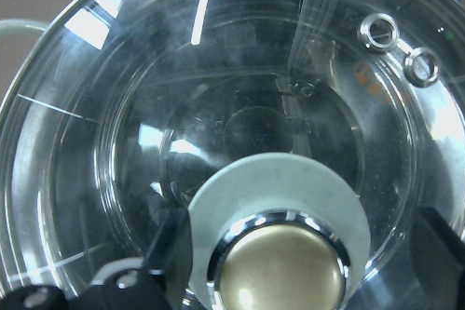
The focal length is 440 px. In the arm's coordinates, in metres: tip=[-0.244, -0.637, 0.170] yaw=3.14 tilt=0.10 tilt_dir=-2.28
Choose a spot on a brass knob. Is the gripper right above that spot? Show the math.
Brass knob: pixel (280, 274)
Where the gripper would land: (300, 228)
Offset right in the image ≈ -0.009 m
Offset up in the image ≈ -0.002 m
Image right, in the arm's axes = (cos(yaw), sin(yaw)) = (cos(3.14), sin(3.14)) = (-1.000, 0.002)
Image up, in the arm's axes = (-sin(yaw), cos(yaw)) = (-0.002, -1.000)
Move = offset right × image right + offset up × image up = -0.009 × (-1.000, 0.002) + (-0.002) × (-0.002, -1.000) = (0.009, 0.002) m
Goal = tip + move = (-0.244, -0.637) + (0.009, 0.002) = (-0.235, -0.635) m
Distance to move = √(0.009² + 0.002²) = 0.009 m
Lined up (within 0.02 m)? 0.009 < 0.02, so yes
